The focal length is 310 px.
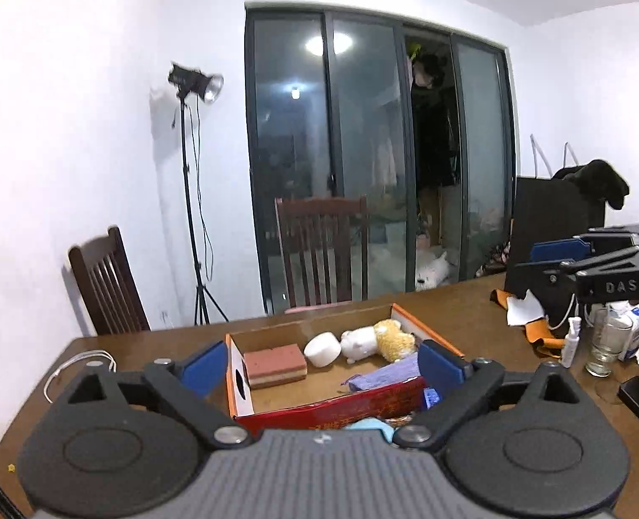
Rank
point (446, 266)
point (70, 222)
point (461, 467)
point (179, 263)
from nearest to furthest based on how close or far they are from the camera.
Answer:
point (461, 467), point (70, 222), point (179, 263), point (446, 266)

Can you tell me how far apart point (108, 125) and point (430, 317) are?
1324 millimetres

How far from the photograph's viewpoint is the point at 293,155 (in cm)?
205.7

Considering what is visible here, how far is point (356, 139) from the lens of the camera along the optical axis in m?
2.120

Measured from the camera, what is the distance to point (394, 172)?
7.354 feet

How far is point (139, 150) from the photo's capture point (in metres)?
1.385

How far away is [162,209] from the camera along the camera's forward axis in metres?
1.781

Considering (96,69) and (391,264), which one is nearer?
(96,69)

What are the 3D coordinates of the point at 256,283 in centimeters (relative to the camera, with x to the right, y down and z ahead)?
(-41.8, 15.9, 207.8)

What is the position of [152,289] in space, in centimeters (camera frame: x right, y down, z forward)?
(-86.9, 15.3, 147.1)

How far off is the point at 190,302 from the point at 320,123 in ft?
4.933

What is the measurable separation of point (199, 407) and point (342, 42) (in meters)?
2.437

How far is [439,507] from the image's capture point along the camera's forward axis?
3.6 cm

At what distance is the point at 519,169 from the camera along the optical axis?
2350 mm

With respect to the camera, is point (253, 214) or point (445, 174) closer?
point (253, 214)

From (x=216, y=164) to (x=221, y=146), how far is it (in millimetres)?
120

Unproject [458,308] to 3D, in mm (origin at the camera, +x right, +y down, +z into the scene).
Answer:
(344, 119, 719)

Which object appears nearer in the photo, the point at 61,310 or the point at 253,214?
the point at 61,310

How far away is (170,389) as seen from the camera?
0.076 metres

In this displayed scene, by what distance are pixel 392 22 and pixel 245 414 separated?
2631 millimetres

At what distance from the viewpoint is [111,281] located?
0.897 m

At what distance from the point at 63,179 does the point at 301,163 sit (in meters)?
1.610

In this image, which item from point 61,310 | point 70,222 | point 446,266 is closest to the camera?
point 61,310
